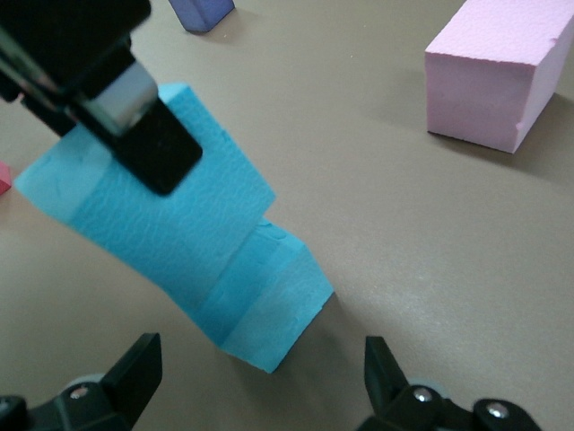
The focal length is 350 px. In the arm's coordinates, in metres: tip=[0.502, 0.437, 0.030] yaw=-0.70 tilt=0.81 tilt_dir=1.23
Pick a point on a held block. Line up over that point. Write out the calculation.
Held block: pixel (153, 211)
Going straight down, the gripper lands at: (295, 362)
Offset right in the picture: about -0.005 m
Offset up in the picture: about 0.021 m
Picture right, in the arm's axes = (cos(yaw), sin(yaw)) = (cos(-0.70), sin(-0.70)) = (0.765, -0.644)
Picture up, in the arm's axes = (-sin(yaw), cos(yaw)) = (0.644, 0.765)
Move = offset right * picture right + offset up * picture up = -0.005 * (0.765, -0.644) + 0.021 * (0.644, 0.765) = (0.010, 0.019) m
Target = tip + move = (0.502, 0.437) + (0.010, 0.019) = (0.512, 0.456) m
Length of the move = sqrt(0.010^2 + 0.019^2) = 0.021 m
Lined up before the move (within 0.02 m)? 0.021 >= 0.02, so no
